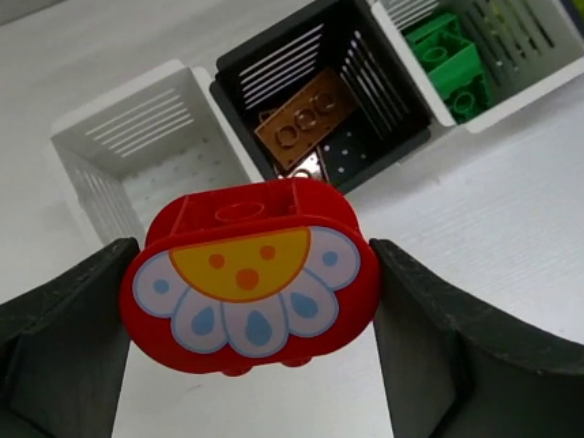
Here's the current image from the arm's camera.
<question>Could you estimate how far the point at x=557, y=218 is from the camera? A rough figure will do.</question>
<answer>14 inches</answer>
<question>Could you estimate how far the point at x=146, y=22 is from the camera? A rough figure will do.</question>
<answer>14 inches</answer>
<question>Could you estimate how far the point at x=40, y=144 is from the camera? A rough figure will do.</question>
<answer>14 inches</answer>
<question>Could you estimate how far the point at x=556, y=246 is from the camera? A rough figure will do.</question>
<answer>14 inches</answer>
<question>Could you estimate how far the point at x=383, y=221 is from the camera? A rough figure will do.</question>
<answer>14 inches</answer>
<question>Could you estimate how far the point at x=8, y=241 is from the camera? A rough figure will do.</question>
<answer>13 inches</answer>
